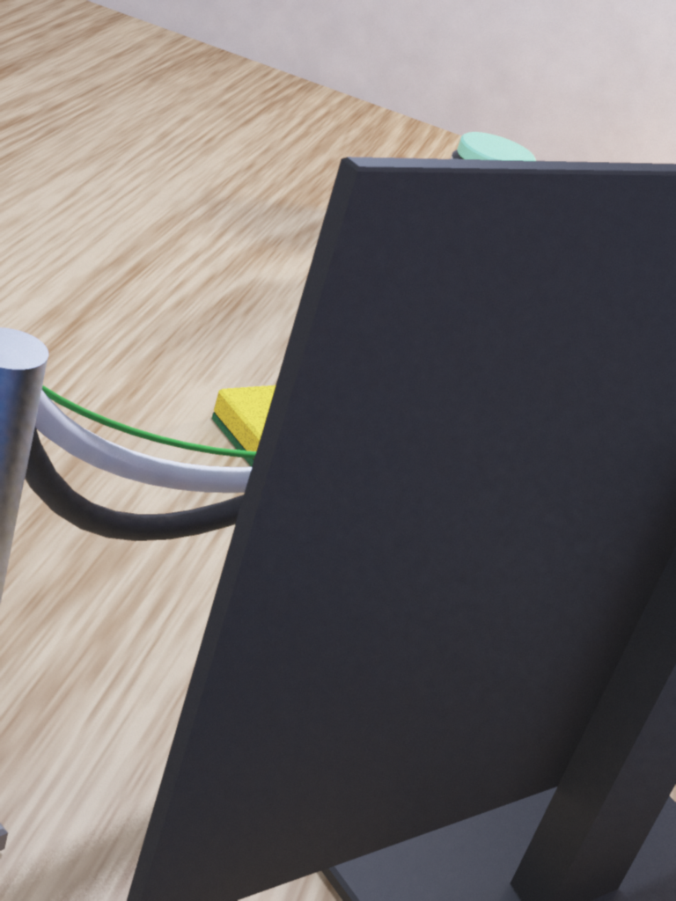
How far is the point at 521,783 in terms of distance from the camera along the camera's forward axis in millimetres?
648

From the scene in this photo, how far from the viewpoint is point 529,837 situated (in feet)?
2.410

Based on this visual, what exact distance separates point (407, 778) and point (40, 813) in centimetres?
19.6

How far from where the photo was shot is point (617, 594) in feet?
1.952

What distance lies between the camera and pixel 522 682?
0.592m

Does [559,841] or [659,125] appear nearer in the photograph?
[559,841]

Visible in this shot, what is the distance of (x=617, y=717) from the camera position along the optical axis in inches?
24.93

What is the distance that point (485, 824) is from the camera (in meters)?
0.733

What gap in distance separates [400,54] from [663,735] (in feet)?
4.085

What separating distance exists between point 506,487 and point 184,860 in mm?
183

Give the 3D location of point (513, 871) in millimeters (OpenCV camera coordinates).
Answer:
(88, 212, 711)

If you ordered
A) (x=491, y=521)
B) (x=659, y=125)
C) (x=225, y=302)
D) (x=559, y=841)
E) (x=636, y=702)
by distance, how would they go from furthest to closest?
(x=659, y=125) > (x=225, y=302) > (x=559, y=841) > (x=636, y=702) > (x=491, y=521)

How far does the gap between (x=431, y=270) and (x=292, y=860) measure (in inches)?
10.68

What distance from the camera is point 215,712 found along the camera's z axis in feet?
1.578

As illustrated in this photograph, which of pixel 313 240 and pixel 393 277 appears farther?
pixel 313 240

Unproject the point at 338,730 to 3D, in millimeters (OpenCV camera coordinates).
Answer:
(0, 106, 533)

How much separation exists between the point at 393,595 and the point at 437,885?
0.817 ft

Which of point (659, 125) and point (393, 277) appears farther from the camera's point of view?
point (659, 125)

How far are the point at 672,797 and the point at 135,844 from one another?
1.043 ft

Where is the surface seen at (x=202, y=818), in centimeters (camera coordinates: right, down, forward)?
(-4.9, 13.4, 51.5)

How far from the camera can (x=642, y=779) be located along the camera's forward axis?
2.149ft

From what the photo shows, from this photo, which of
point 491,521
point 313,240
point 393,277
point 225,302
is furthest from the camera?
point 313,240

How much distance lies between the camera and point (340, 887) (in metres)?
0.676
